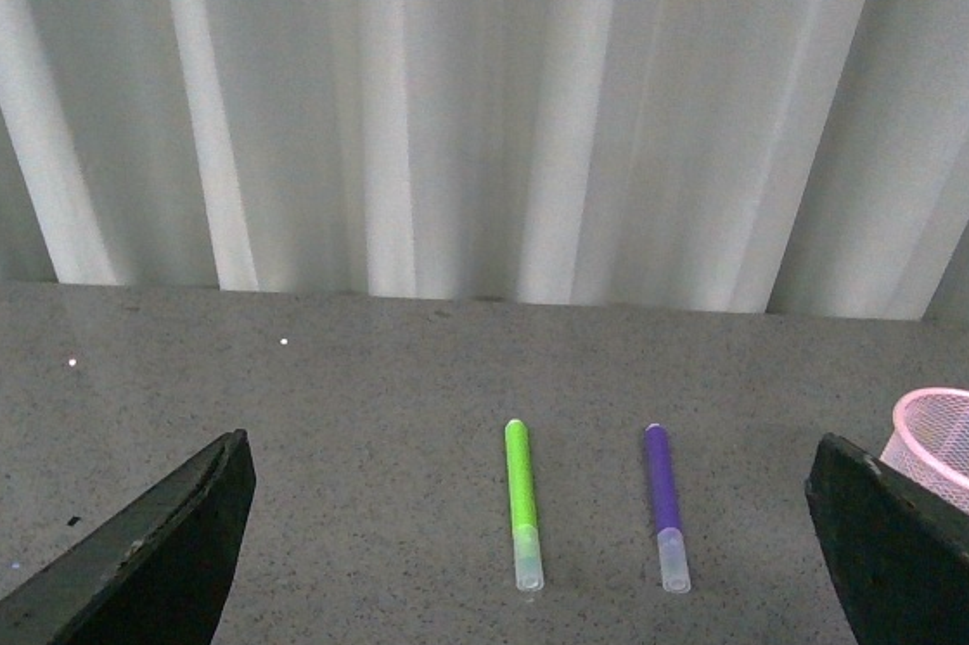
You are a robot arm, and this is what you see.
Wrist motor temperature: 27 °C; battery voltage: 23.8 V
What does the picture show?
Two capped pens or markers lie on a speckled grey surface between two dark gripper fingers, with part of a pink mesh container at the right and a pale curtain behind.
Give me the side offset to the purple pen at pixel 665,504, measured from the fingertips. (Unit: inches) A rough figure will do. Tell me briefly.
Something like 5 inches right.
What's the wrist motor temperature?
The wrist motor temperature is 27 °C.
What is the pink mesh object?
It looks like a pink mesh basket or cup, only partly in view.
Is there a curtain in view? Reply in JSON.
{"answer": "yes"}
